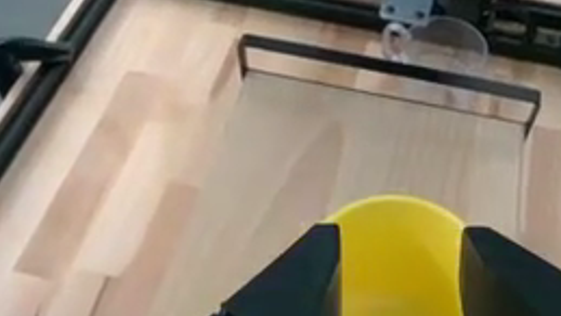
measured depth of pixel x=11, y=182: 627mm
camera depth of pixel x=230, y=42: 720mm
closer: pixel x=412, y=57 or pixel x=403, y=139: pixel x=403, y=139
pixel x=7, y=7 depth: 2074mm
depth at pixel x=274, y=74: 490mm
